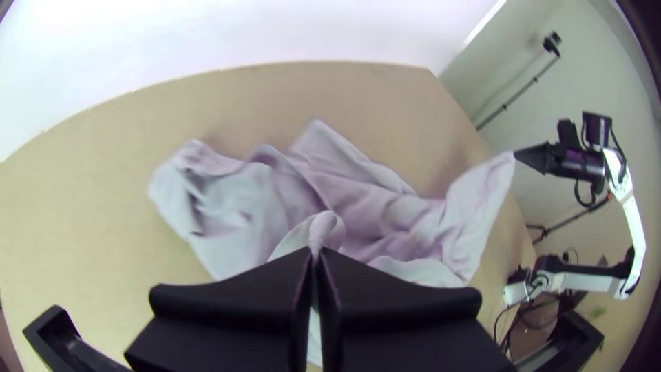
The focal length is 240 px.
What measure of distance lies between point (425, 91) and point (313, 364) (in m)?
0.68

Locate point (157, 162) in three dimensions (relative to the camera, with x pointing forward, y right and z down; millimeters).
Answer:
(263, -209, -34)

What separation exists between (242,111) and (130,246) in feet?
0.82

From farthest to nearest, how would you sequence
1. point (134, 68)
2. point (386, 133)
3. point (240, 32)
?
1. point (386, 133)
2. point (240, 32)
3. point (134, 68)

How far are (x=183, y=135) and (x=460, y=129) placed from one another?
670 mm

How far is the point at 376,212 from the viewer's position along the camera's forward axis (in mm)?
321

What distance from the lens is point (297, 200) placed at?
28.8 centimetres

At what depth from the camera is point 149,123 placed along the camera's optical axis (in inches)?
11.01

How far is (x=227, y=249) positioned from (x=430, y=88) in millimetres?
690

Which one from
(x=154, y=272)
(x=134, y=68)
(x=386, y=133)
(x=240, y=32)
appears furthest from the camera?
(x=386, y=133)

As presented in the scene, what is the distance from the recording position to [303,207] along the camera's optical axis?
11.28 inches

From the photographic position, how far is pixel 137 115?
277 millimetres

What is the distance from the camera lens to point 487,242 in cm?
42.0

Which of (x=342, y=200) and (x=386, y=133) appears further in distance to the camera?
(x=386, y=133)

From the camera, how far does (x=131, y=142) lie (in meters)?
0.26

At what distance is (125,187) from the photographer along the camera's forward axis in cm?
23.4

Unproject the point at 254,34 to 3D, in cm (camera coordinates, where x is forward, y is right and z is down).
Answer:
(34.9, -10.8, -27.5)

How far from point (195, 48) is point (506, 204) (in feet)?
2.71

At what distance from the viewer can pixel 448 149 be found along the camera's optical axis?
49.9cm

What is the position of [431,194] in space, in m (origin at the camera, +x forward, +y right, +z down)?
(0.408, 0.216, 0.011)

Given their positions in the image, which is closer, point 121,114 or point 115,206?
point 115,206

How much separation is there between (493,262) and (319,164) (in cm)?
44.5

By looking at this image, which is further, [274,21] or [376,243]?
[274,21]
